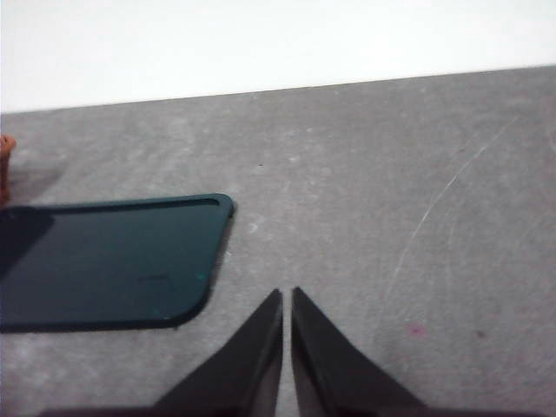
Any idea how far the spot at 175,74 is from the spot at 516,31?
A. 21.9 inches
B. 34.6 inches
A.
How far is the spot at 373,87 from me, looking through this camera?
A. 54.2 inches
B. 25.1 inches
B.
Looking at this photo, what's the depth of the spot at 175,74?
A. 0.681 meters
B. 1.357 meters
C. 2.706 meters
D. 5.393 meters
A.
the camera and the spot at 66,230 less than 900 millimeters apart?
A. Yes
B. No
A.
